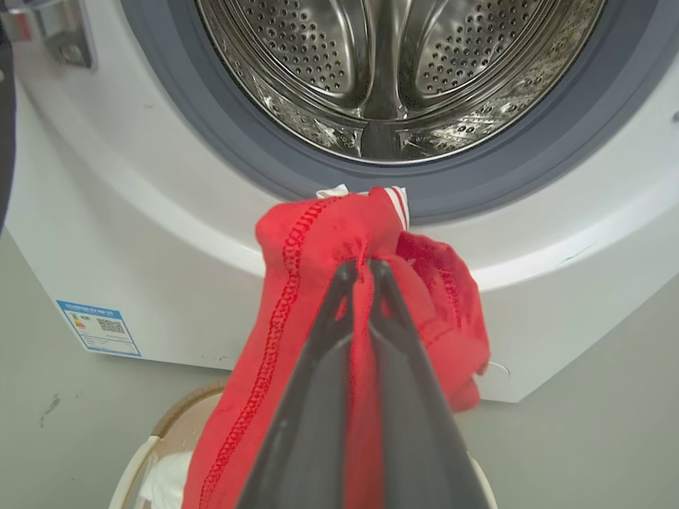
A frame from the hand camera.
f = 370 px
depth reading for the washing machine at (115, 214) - 32.1 cm
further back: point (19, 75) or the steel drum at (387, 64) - the steel drum at (387, 64)
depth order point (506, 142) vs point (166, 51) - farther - point (506, 142)
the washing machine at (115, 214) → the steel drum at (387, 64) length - 46.4 cm
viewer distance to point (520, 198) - 29.7 cm
